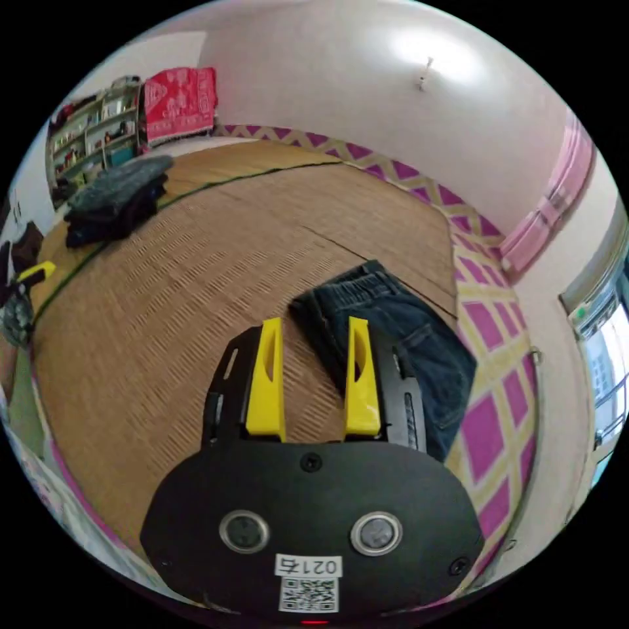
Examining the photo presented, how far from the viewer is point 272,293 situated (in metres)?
0.346

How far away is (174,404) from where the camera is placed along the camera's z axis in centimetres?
20.1

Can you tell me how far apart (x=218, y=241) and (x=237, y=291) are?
17.6cm

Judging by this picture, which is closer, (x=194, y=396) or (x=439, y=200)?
(x=194, y=396)

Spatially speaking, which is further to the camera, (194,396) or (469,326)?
(469,326)

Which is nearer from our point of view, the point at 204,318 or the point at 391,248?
the point at 204,318

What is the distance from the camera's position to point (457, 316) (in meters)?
0.449

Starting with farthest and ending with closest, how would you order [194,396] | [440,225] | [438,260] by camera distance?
1. [440,225]
2. [438,260]
3. [194,396]

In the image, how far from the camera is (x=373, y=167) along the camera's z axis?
1193mm

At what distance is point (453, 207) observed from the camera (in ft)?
3.508

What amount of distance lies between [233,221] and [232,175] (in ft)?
1.390

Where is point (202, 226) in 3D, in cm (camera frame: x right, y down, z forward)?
(-31.1, -25.2, 41.2)

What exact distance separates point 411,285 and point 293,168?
91.7 cm

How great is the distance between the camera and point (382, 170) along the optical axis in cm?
117.6

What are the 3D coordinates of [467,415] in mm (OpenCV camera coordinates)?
(340, 217, 296)

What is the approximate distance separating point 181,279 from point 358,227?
54.5cm

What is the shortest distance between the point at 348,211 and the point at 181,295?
0.626 m

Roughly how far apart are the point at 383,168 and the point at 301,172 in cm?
85.8

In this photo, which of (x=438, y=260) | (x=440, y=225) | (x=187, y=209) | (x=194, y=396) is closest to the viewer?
(x=194, y=396)

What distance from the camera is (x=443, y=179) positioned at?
97.6 centimetres

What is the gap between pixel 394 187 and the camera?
1.095 m

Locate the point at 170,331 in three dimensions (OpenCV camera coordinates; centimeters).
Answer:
(-24.8, 2.2, 25.6)

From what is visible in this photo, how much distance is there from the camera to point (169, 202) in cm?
44.3
